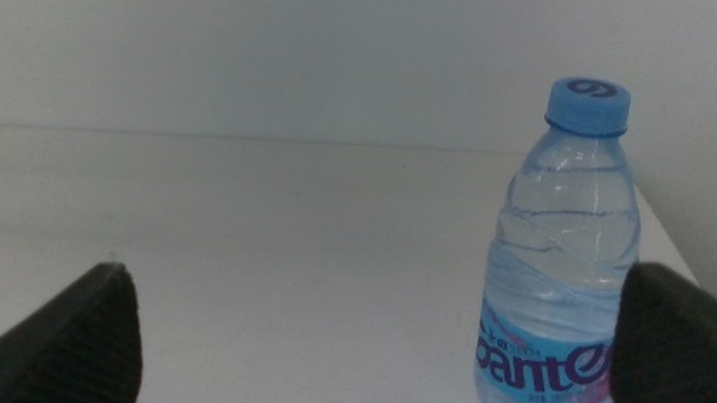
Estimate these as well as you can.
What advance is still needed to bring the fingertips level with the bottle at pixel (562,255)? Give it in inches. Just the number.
7.3

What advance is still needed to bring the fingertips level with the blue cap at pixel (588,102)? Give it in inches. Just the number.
7.6

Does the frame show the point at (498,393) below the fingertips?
yes

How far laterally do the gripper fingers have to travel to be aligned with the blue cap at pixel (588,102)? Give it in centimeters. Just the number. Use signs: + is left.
-9.2

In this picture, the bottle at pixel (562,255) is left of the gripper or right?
right

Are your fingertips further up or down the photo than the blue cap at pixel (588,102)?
down

